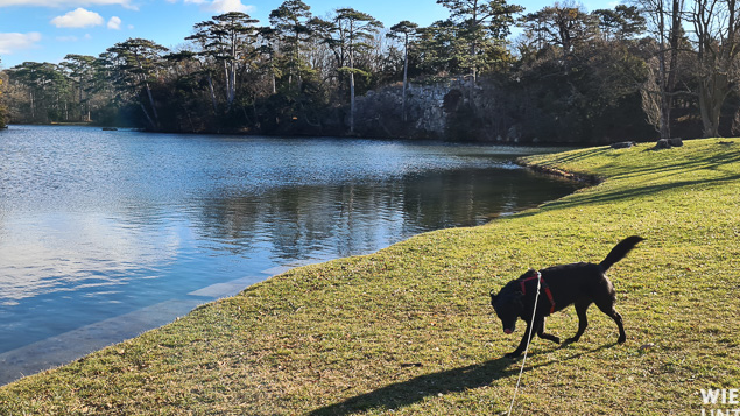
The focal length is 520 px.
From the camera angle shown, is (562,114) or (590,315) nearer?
(590,315)

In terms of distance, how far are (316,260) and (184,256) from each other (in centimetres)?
354

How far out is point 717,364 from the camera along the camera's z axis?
18.6 ft

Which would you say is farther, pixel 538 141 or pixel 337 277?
pixel 538 141

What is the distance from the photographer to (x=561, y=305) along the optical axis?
6.08 m

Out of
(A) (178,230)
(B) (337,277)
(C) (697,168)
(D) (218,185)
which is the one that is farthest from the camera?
(D) (218,185)

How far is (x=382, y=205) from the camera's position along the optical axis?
22733 mm

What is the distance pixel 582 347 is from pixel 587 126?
6584 centimetres

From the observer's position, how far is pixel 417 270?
10715 mm

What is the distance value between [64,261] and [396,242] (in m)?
8.62

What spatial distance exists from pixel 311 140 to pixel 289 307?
6772 centimetres

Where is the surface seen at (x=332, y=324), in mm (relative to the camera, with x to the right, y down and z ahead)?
(-563, 1769, 8029)

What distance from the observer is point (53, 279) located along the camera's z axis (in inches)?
477

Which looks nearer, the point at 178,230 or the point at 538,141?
the point at 178,230

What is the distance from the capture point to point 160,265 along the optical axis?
1322 centimetres

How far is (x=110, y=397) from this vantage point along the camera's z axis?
6020mm

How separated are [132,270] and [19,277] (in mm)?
2392

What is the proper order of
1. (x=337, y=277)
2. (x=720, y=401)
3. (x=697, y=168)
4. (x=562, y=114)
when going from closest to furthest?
(x=720, y=401)
(x=337, y=277)
(x=697, y=168)
(x=562, y=114)

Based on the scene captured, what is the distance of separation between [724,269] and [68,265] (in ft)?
46.9

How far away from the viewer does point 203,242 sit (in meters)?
15.7

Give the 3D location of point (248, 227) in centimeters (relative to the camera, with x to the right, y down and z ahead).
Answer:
(-413, 67, 1800)

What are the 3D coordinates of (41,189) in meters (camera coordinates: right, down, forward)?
(-16.34, -0.94, 26.44)

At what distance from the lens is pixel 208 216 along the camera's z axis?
65.5 ft
